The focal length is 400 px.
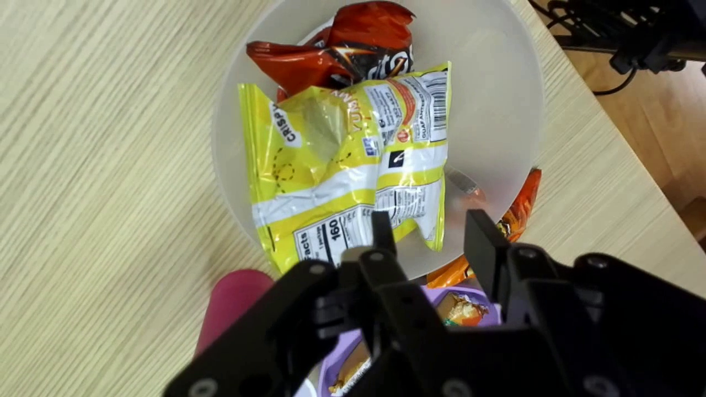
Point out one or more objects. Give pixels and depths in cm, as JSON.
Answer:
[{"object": "yellow snack bag", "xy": [353, 166], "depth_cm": 20.6}]

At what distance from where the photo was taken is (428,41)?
0.286 metres

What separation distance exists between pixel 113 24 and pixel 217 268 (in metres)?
0.195

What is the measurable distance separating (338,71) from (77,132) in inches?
7.46

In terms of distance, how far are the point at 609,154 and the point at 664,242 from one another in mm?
170

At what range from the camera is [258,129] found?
6.80 inches

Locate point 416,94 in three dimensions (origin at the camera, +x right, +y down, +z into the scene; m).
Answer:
(0.033, -0.055, 0.222)

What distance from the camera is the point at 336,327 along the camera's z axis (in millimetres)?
120

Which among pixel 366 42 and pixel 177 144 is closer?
pixel 366 42

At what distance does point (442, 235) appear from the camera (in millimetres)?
280

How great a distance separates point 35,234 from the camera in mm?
292

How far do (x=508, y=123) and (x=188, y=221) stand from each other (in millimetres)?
249

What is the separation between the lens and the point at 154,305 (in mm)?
342

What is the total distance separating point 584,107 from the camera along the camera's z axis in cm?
36.2

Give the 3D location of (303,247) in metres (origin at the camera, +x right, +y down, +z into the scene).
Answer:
(-0.026, 0.026, 0.197)

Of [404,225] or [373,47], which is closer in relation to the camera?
[373,47]

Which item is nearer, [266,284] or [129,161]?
[129,161]

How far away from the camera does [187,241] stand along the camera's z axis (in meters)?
0.324
